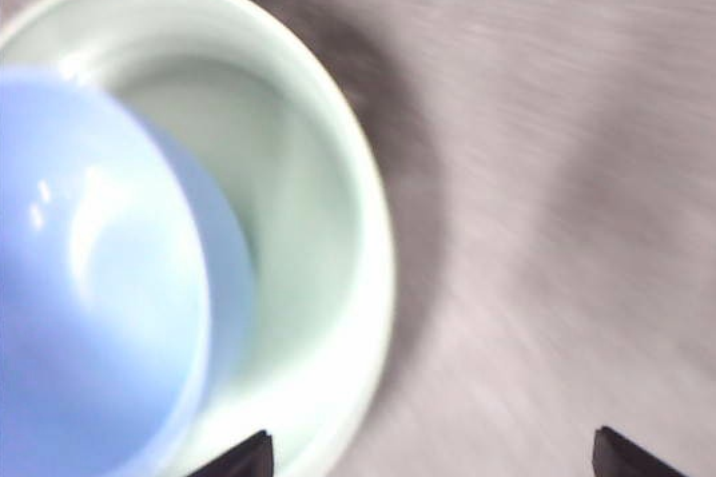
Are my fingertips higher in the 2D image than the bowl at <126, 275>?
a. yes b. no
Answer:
b
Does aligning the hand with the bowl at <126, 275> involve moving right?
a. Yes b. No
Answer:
b
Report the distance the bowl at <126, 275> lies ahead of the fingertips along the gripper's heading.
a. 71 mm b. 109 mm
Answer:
b
